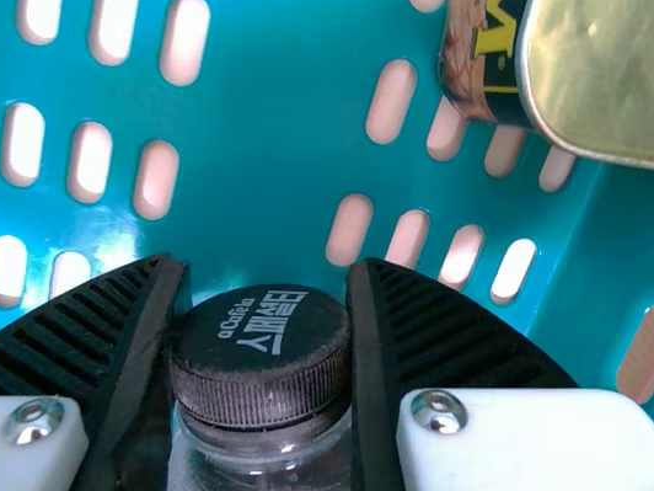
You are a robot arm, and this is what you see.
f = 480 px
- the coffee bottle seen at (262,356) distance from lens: 9.8 cm
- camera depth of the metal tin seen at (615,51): 8.3 cm
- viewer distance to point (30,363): 8.0 cm
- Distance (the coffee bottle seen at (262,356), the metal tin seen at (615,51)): 8.6 cm
